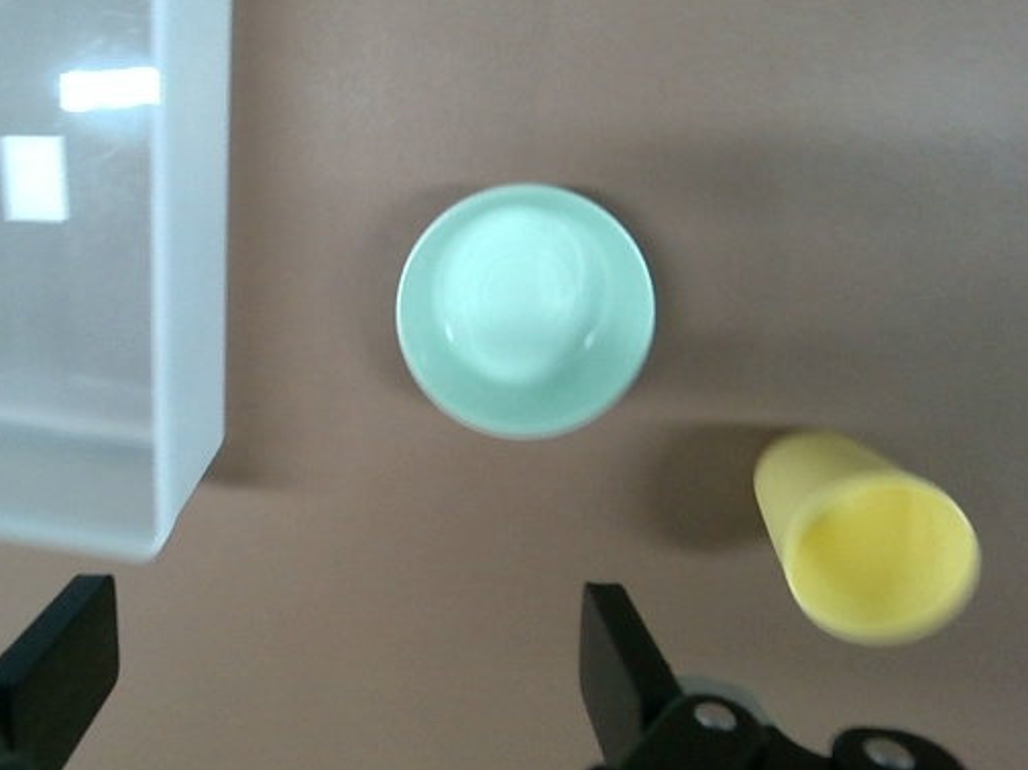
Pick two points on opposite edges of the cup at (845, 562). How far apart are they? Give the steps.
Physical span ≈ 7.8 cm
Edges: (812, 623), (897, 468)
Apparent span = √((897 - 812)² + (623 - 468)²) = 177 px
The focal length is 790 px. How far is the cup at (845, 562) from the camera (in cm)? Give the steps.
Distance = focal length · physical span / apparent span = 790 · 7.8 / 177 = 34.8 cm
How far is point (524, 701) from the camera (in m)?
0.468
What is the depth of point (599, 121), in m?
0.385
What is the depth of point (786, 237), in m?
0.386
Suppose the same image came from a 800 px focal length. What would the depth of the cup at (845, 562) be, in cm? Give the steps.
Distance = focal length · physical span / apparent span = 800 · 7.8 / 177 = 35.3 cm
